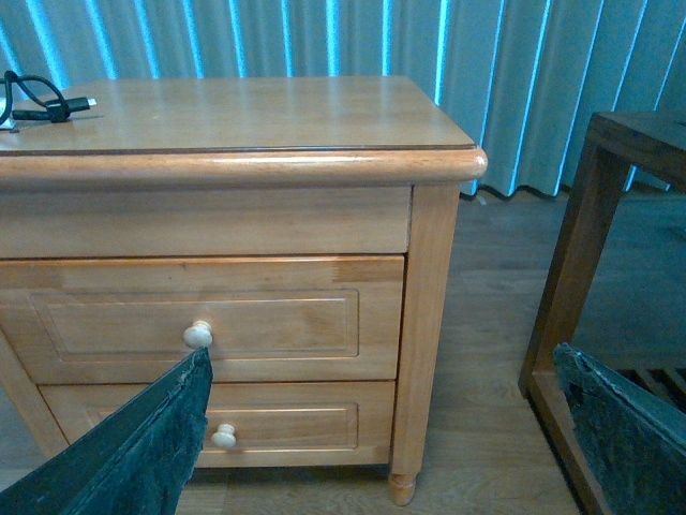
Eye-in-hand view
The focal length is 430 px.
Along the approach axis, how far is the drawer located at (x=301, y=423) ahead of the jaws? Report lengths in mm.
246 mm
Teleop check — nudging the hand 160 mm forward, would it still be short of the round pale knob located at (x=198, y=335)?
Yes
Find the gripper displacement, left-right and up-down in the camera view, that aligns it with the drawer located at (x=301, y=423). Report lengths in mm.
56 mm left and 324 mm down
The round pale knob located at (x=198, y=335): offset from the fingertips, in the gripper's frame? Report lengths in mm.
141 mm left, 181 mm down and 226 mm forward
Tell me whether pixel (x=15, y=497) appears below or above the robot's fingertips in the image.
Below
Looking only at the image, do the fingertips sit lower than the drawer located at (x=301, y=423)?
No
